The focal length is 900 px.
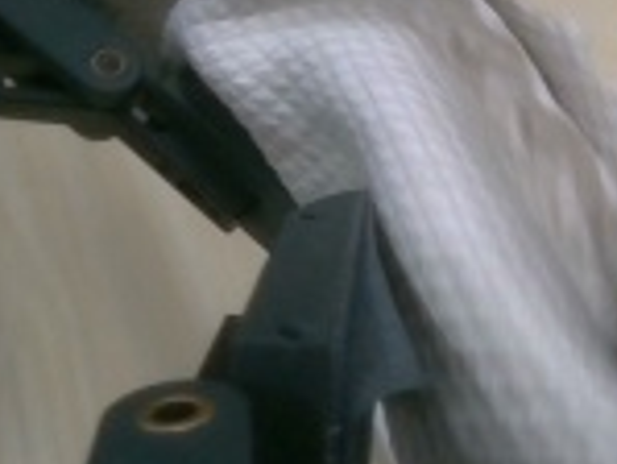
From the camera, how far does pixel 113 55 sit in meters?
0.148

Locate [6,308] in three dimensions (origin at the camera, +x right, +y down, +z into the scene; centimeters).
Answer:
(-8.5, 2.2, 27.2)

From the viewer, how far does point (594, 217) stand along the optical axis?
116 mm

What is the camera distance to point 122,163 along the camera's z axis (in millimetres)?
298

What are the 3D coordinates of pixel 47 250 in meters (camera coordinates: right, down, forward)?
(-0.076, 0.005, 0.282)

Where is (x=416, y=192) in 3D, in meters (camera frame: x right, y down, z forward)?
(0.012, -0.004, 0.099)

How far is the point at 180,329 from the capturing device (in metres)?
0.256

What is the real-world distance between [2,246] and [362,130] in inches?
8.04

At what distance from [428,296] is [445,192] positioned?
1.2cm

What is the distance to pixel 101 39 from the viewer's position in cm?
14.7

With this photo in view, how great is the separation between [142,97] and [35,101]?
0.019 metres

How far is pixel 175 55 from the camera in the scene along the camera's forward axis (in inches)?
5.82

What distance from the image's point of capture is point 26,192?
0.299m

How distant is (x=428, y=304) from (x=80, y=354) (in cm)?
18.1

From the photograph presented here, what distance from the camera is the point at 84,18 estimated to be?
0.147m

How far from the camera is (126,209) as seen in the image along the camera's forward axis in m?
0.287
